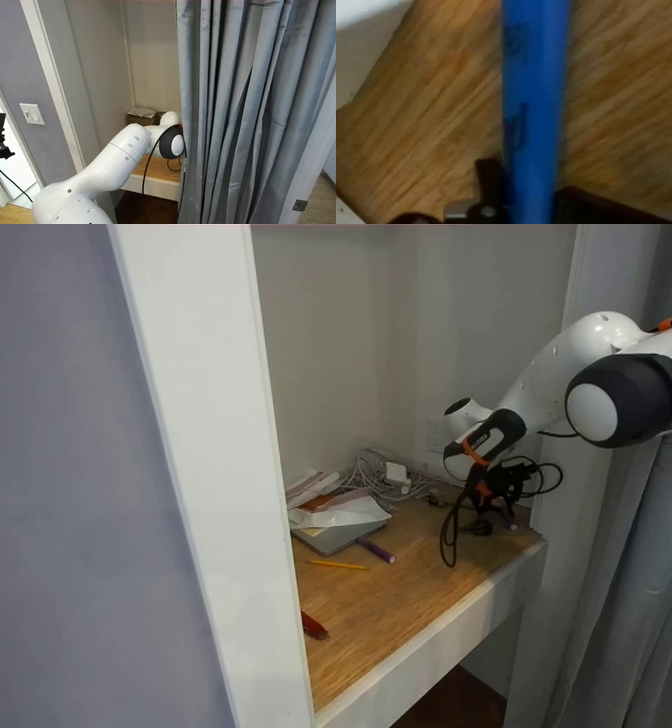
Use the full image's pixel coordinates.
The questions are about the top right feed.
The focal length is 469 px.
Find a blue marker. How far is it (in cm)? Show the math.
Location: (534, 67)
Endpoints: (502, 98), (563, 103)
Apparent size = √((563 - 502)² + (103 - 98)²) = 61 px
True size ≈ 1.8 cm
Distance = focal length · true size / apparent size = 469 · 1.8 / 61 = 13.8 cm
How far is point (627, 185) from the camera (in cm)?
15.0
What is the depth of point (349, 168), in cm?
20.6
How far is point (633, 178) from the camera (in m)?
0.148
